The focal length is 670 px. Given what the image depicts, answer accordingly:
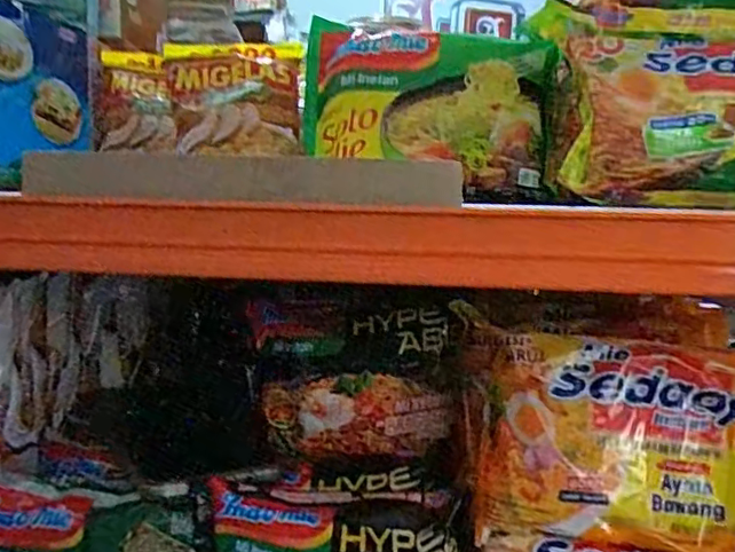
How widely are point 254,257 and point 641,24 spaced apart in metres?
0.24

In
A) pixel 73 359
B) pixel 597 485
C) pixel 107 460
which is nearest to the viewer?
pixel 597 485

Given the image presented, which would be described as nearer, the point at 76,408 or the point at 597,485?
the point at 597,485

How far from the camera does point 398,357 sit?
402mm

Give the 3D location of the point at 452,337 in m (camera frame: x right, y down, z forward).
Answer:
(0.051, 0.036, 0.398)

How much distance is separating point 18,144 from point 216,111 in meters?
0.12

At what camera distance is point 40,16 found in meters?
0.41

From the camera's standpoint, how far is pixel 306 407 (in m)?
0.40

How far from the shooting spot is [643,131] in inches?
12.32

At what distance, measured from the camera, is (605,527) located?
326 mm

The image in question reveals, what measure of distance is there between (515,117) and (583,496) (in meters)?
0.20

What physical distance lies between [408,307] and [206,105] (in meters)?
0.17

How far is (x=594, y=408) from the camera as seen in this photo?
1.101 feet

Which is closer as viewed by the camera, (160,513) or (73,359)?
(160,513)

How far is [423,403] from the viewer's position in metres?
0.40

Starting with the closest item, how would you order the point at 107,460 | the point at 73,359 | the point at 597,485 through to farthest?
the point at 597,485 < the point at 107,460 < the point at 73,359

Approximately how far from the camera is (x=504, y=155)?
36.0 centimetres

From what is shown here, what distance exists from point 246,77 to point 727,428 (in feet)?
1.12

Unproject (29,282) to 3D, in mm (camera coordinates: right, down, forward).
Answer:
(-193, 4, 383)

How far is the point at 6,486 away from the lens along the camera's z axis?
355mm

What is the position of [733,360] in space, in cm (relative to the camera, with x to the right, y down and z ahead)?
(19.2, 4.4, 35.3)

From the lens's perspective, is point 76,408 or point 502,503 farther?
point 76,408
